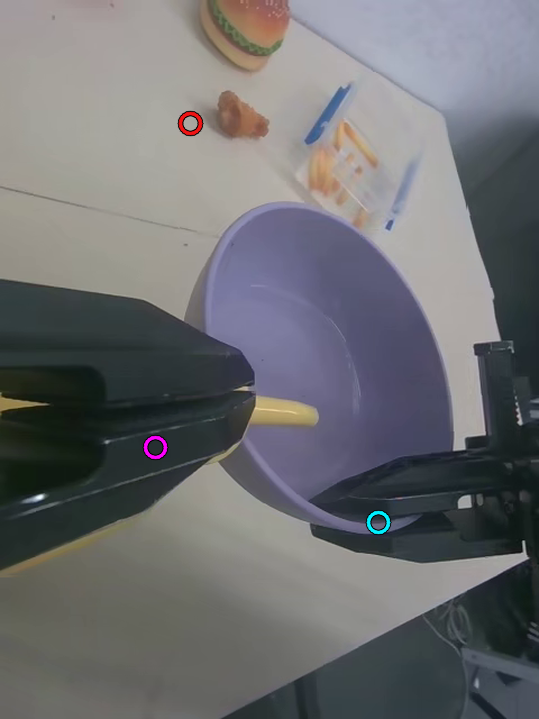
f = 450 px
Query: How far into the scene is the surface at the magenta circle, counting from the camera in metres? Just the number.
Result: 0.061
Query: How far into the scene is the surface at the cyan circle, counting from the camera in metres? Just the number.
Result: 0.146
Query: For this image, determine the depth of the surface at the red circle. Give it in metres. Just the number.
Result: 0.414
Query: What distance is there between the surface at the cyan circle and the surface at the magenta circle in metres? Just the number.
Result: 0.108
